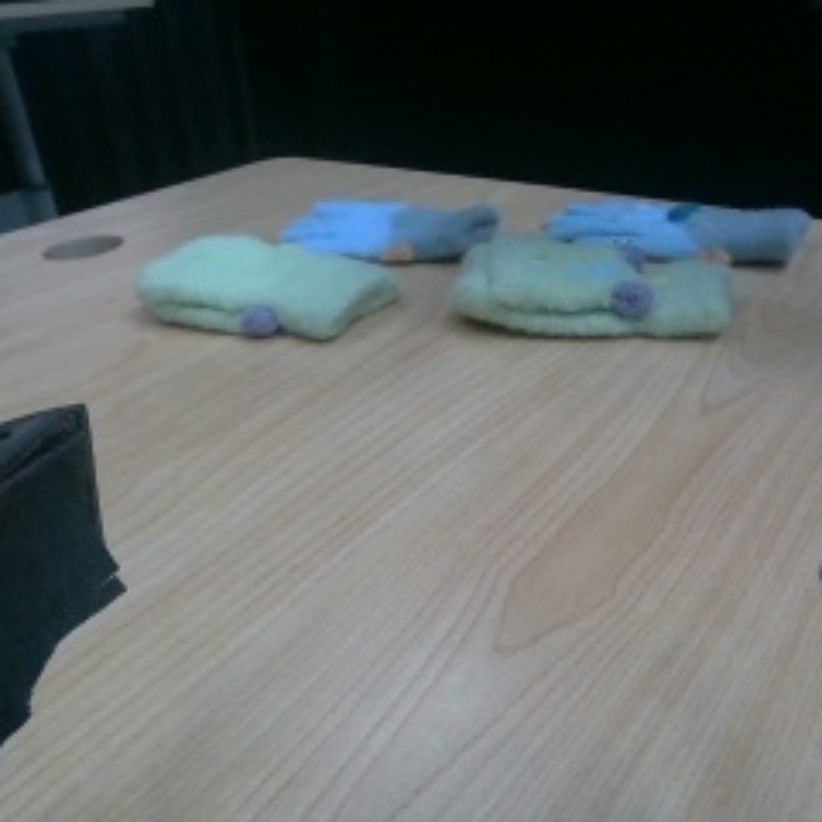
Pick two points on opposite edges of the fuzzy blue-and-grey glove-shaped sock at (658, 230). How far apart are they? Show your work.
Physical span ≈ 13.1 cm
Endpoints: (546, 223), (802, 239)
Span in the image = √((802 - 546)² + (239 - 223)²) = 256 px
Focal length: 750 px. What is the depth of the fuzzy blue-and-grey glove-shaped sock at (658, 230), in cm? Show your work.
Depth = focal length × physical span / span in the image = 750 × 13.1 / 256 = 38.4 cm
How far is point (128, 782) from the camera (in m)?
0.147
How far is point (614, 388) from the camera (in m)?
0.270
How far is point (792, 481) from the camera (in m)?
0.217
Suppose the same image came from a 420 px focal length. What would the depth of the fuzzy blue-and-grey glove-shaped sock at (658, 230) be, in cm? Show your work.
Depth = focal length × physical span / span in the image = 420 × 13.1 / 256 = 21.5 cm
